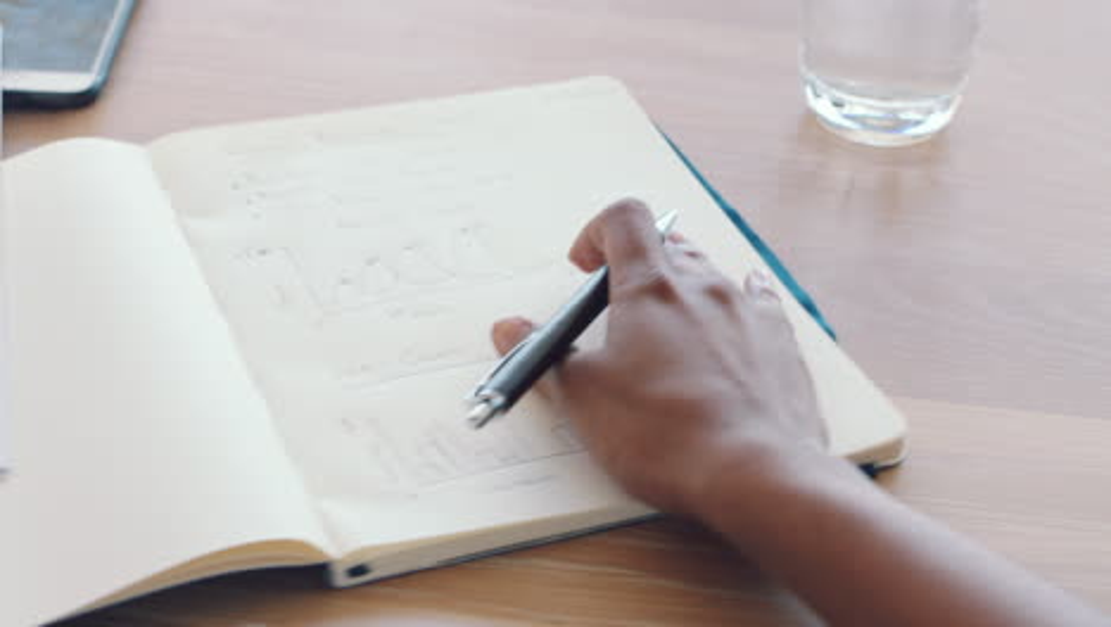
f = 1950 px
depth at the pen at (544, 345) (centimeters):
64
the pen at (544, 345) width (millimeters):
12
